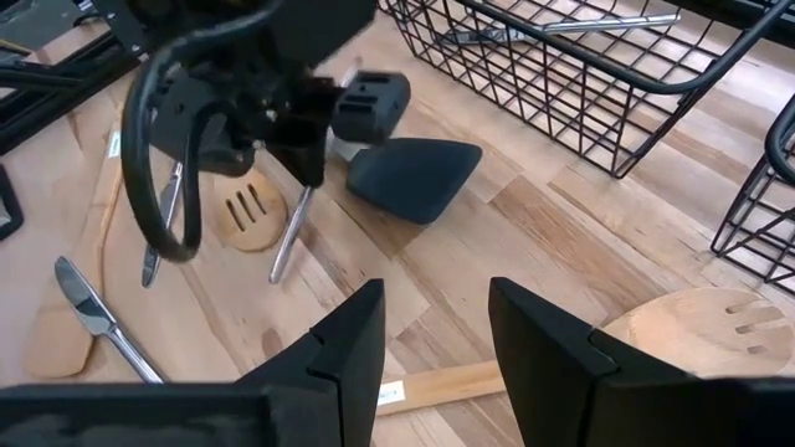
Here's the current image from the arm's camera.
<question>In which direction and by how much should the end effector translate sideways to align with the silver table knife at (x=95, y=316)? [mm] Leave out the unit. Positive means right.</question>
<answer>-275</answer>
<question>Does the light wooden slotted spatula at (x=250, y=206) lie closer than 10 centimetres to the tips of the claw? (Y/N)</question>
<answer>N</answer>
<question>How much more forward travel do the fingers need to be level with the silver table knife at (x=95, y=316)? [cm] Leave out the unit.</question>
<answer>19.3</answer>
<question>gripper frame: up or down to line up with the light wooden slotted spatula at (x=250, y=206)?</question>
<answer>down</answer>
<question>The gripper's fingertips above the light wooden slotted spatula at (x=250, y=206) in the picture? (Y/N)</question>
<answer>N</answer>
